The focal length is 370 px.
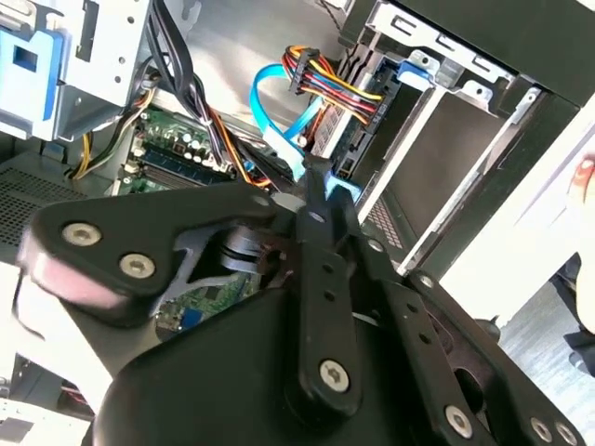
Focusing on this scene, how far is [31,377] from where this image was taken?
0.336m

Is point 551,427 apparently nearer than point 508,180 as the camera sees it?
Yes

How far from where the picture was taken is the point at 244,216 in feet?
0.340

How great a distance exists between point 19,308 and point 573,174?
0.482 metres

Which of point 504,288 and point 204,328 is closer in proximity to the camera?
point 204,328

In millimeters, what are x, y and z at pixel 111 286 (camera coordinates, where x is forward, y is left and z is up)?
(65, 33, -12)

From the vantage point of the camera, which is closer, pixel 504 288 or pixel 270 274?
pixel 270 274

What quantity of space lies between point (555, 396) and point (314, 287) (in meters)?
2.405

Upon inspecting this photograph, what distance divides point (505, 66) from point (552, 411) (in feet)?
0.533

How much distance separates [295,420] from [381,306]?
0.043m

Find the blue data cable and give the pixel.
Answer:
(277,133)

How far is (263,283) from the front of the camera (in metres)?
0.111

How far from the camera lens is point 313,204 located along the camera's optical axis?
0.129 metres

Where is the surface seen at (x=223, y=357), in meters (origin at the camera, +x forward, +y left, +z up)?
(0.066, 0.013, -0.024)

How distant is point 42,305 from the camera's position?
0.230 feet

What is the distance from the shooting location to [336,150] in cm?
23.5

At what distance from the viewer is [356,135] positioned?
218 millimetres

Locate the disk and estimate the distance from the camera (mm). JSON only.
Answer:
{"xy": [355, 138], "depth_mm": 219}

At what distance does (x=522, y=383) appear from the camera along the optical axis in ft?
0.293
